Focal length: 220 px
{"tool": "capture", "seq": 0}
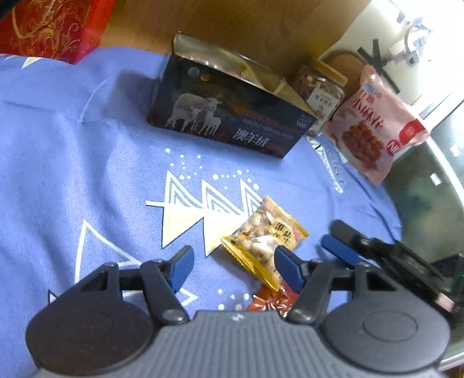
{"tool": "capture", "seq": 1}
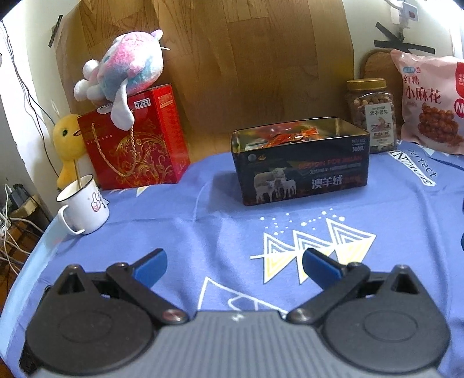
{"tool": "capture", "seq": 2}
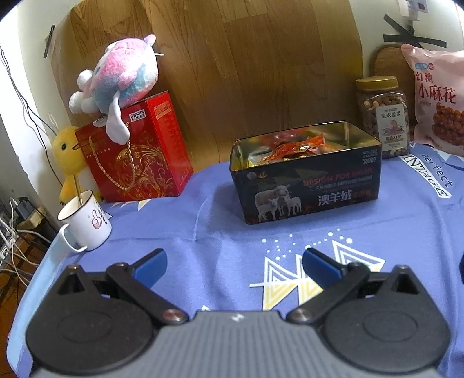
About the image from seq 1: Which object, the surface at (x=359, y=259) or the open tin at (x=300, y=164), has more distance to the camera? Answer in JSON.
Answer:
{"estimate": "open tin at (x=300, y=164)"}
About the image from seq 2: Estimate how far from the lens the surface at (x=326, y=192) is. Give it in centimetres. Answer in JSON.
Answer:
{"estimate_cm": 26.4}
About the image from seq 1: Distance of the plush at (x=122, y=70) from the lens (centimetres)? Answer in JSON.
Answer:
{"estimate_cm": 28.1}
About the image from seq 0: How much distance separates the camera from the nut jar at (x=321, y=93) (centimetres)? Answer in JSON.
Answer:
{"estimate_cm": 35.5}
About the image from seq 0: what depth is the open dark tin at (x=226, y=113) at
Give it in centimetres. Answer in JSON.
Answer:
{"estimate_cm": 22.3}
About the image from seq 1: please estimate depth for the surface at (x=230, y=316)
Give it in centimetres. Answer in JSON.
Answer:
{"estimate_cm": 6.1}
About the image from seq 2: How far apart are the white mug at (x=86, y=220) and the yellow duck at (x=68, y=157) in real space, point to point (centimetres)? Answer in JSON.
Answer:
{"estimate_cm": 18.4}
